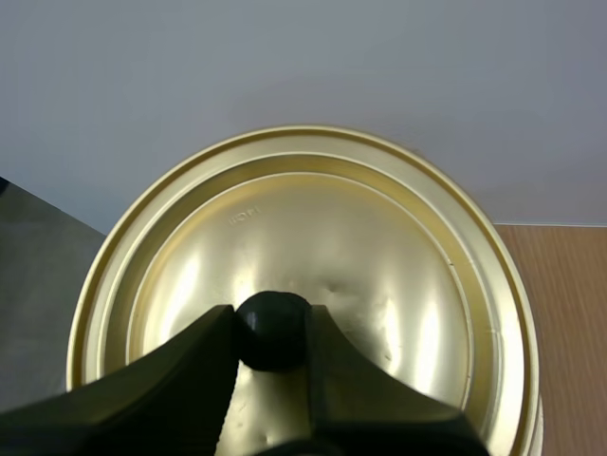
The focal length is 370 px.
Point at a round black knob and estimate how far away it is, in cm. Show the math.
Pixel: (270, 327)
Opposite edges: (267, 370), (274, 292)
Size in pixels = √((274 - 267)² + (370 - 292)²) = 78 px
Real size ≈ 2.5 cm
Depth = focal length · real size / size in pixels = 370 · 2.5 / 78 = 11.9 cm
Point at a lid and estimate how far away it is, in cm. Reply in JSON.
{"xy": [332, 216], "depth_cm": 15.8}
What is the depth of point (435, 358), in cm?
13.4
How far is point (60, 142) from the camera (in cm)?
28.8
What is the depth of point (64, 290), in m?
1.357
